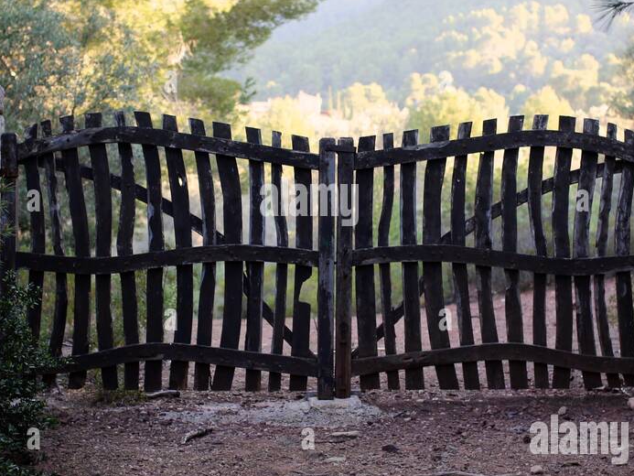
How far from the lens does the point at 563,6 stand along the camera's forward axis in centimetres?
4614

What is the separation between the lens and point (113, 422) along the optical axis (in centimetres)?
603

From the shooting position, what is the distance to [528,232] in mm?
13721

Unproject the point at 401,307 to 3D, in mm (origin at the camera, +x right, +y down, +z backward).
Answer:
(580, 477, -6689)

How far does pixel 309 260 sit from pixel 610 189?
212 centimetres

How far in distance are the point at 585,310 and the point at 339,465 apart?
2.19 meters

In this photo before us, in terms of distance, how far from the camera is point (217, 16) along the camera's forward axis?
16778 millimetres

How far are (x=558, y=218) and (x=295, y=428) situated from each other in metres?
2.29

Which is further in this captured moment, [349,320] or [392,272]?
[392,272]

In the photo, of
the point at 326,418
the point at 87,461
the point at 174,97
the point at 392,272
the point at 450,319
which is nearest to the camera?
the point at 87,461

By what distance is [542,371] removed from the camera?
6.66 m

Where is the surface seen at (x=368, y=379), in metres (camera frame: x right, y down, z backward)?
(0.34, 0.95, -6.52)

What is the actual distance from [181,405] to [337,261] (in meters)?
1.41

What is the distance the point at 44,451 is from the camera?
537 centimetres

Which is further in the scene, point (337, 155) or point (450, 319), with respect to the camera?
point (450, 319)

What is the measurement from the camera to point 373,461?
5.47 m

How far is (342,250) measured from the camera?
6.37 meters

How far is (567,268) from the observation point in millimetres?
6560

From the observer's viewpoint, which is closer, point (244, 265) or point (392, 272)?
point (244, 265)

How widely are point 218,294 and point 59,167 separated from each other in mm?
7278

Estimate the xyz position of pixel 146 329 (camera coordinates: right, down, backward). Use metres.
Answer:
(-1.12, 0.60, -6.36)

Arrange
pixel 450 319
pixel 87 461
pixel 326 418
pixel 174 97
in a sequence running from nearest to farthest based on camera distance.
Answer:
1. pixel 87 461
2. pixel 326 418
3. pixel 450 319
4. pixel 174 97

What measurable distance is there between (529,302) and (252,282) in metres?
6.28
